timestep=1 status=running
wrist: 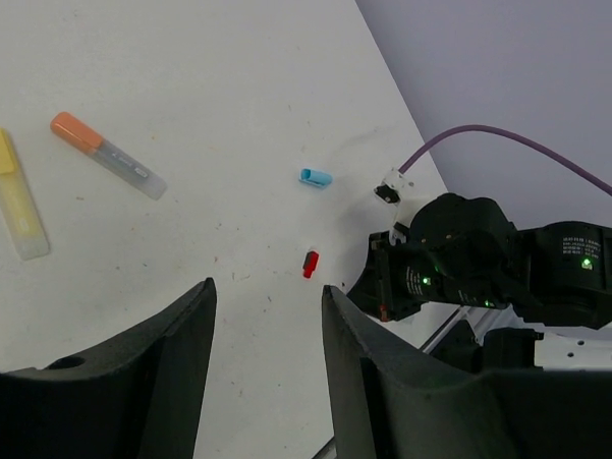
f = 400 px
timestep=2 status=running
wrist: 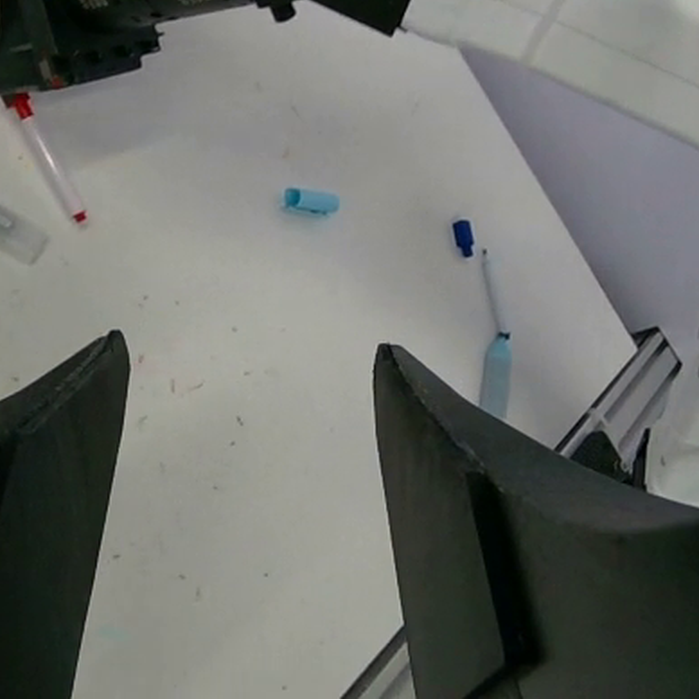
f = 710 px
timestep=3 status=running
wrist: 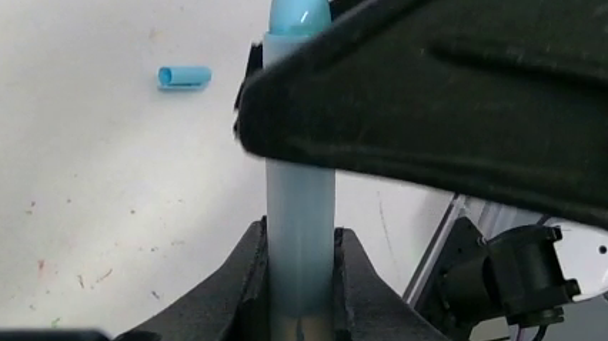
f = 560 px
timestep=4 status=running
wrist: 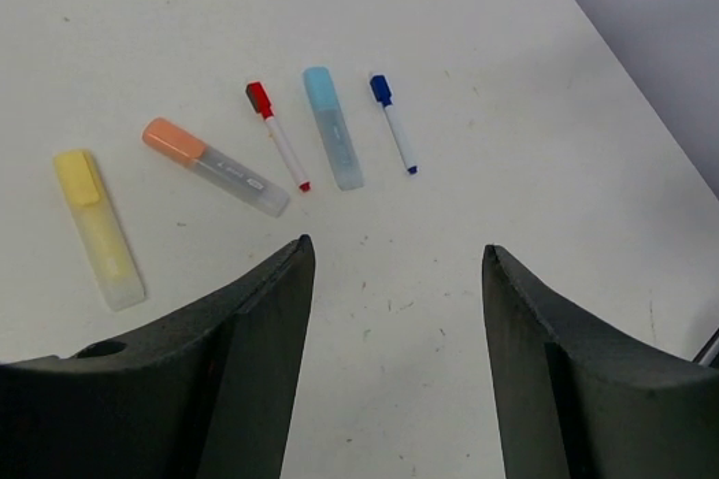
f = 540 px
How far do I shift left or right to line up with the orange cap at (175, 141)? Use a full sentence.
Laterally, the orange cap at (175, 141) lies away from the gripper tips by 0.183 meters left.

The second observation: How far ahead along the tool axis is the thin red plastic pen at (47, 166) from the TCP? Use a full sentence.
Depth-wise, along the approach, the thin red plastic pen at (47, 166) lies in front of the fingers by 0.261 meters.

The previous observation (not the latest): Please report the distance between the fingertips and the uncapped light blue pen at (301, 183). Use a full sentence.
Measured at the fingertips, my distance to the uncapped light blue pen at (301, 183) is 0.046 meters.

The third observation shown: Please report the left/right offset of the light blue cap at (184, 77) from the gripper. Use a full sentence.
The off-center distance of the light blue cap at (184, 77) from the gripper centerline is 0.120 meters left.

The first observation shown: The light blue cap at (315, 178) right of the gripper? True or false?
true

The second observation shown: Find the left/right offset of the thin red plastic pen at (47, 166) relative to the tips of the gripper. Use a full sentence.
The sideways correction needed to align the end effector with the thin red plastic pen at (47, 166) is 0.149 meters left.

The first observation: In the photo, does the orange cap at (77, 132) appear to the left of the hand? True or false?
true

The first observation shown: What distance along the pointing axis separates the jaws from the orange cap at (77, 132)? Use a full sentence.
Projected onto the approach axis, the distance from the fingertips to the orange cap at (77, 132) comes to 0.239 meters.

